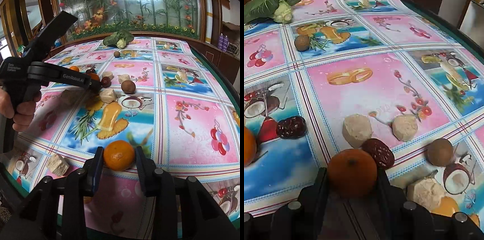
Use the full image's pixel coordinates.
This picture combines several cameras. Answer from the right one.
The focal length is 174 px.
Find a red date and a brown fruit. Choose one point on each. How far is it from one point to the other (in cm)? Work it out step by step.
Red date: at (378, 153), depth ≈ 12.1 cm
Brown fruit: at (440, 152), depth ≈ 12.1 cm
Difference in the image plane ≈ 4.9 cm
Depth difference = 12.1 - 12.1 = 0.0 cm
Total distance = √(difference in the image plane² + depth difference²) = √(4.9² + 0.0²) = 4.9 cm
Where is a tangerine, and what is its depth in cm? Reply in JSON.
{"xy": [352, 172], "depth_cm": 10.0}
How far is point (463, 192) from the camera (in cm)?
12.1
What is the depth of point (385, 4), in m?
0.355
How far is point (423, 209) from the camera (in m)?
0.071
